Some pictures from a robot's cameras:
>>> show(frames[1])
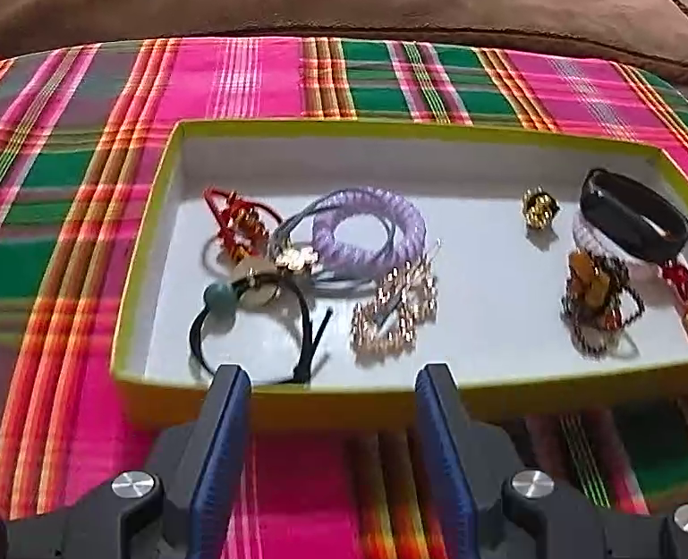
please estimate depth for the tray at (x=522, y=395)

176mm

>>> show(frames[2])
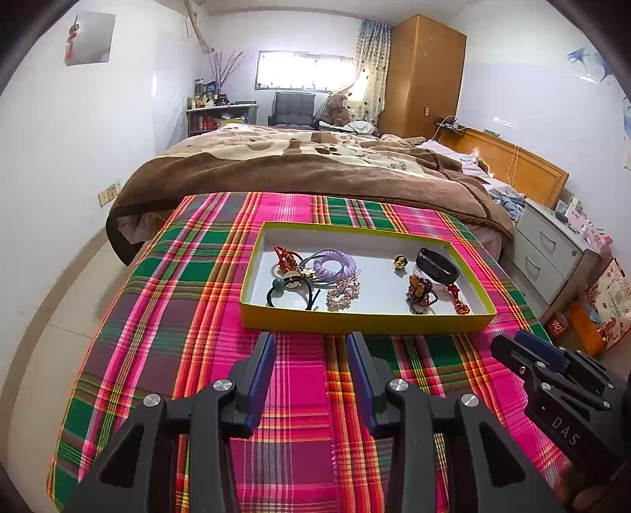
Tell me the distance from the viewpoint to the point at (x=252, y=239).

335mm

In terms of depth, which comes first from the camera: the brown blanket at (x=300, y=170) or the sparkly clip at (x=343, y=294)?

the sparkly clip

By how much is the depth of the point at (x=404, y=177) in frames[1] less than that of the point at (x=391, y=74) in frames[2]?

1640mm

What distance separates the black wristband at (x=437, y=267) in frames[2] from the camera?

278mm

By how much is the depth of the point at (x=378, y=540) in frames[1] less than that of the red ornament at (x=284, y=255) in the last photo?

116mm

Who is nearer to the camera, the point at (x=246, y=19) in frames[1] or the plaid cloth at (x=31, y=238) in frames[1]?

the plaid cloth at (x=31, y=238) in frames[1]

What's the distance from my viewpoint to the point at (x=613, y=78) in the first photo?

426mm

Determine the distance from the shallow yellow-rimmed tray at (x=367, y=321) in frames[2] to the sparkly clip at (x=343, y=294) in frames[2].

59mm

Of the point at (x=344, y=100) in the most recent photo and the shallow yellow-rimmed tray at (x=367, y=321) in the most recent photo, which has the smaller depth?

the shallow yellow-rimmed tray at (x=367, y=321) in the most recent photo

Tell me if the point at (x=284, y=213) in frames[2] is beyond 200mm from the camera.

yes

